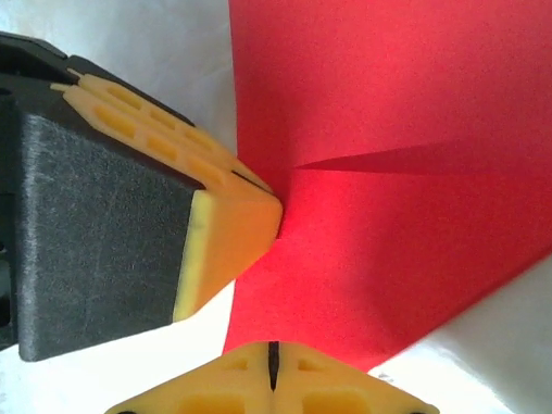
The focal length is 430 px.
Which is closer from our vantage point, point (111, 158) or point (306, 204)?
point (111, 158)

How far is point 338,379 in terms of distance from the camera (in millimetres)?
73

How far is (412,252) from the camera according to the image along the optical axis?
0.332ft

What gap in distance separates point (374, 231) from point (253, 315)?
2.10 inches

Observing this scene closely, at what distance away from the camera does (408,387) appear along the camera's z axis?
0.349 feet

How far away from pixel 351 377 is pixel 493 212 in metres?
0.04

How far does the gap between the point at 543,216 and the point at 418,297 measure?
0.03 m

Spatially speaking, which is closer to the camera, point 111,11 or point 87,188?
point 87,188

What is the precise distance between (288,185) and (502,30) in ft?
0.21

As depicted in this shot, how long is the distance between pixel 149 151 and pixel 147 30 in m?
0.09

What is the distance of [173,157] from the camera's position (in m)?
0.10

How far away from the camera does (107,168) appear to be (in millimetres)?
81

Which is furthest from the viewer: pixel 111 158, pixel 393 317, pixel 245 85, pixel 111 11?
pixel 111 11

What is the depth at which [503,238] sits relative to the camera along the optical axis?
0.09m

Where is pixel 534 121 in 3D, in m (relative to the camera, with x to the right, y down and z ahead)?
(0.050, -0.017, 0.082)

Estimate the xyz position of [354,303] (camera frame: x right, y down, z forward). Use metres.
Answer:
(0.021, 0.026, 0.113)

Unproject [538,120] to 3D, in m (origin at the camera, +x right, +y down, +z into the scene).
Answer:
(0.050, -0.017, 0.082)

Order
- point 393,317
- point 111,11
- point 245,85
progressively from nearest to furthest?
point 393,317 → point 245,85 → point 111,11

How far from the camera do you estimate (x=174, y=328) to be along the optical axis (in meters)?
0.17

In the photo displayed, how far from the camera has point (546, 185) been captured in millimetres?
82

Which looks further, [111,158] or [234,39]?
[234,39]

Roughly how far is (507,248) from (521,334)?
0.059 ft

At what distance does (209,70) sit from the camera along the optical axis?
138mm
